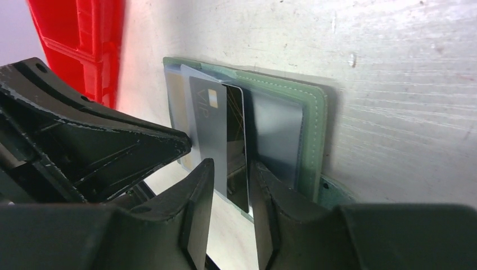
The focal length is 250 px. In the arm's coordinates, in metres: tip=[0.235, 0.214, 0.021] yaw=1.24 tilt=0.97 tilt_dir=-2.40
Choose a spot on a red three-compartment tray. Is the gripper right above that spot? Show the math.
Red three-compartment tray: at (81, 28)
Where the gripper would land: (237, 161)
Error right in the image ≈ -0.250 m
Error up in the image ≈ 0.066 m
Image right, in the arm's axes = (cos(yaw), sin(yaw)) = (cos(1.24), sin(1.24)) = (0.325, 0.946)
Image up, in the arm's axes = (-sin(yaw), cos(yaw)) = (-0.946, 0.325)
Move = error right * image right + error up * image up = -0.250 * (0.325, 0.946) + 0.066 * (-0.946, 0.325) = (-0.144, -0.215) m
Goal = tip + move = (0.235, 0.214) + (-0.144, -0.215) = (0.091, -0.001) m
Distance to move = sqrt((-0.144)^2 + (-0.215)^2) = 0.259 m
Lined up (within 0.02 m)? 0.259 >= 0.02, so no
